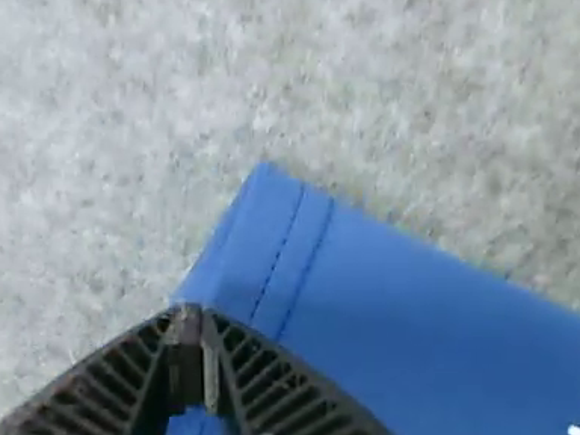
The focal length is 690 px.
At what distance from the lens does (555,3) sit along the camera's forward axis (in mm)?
148

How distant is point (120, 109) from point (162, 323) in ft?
0.159

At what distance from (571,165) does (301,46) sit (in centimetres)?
6.0

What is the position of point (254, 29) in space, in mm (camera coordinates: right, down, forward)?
(-7, -40, 143)

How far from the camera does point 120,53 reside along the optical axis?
5.58 inches

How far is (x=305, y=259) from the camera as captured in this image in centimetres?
13.4

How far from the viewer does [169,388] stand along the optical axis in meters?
0.111

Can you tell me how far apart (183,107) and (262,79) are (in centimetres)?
1.8

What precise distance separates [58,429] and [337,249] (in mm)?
64

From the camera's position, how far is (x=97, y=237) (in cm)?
14.0

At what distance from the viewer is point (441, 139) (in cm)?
14.5

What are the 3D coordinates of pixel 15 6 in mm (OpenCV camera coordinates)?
(-58, -45, 141)

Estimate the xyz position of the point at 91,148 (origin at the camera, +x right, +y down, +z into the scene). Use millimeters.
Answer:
(-41, -14, 140)

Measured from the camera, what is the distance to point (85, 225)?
0.140 meters

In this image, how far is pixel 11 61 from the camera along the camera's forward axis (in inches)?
5.52

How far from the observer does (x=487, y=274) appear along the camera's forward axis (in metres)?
0.136

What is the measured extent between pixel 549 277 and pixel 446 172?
0.029 metres

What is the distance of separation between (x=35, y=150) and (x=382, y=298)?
0.252 ft
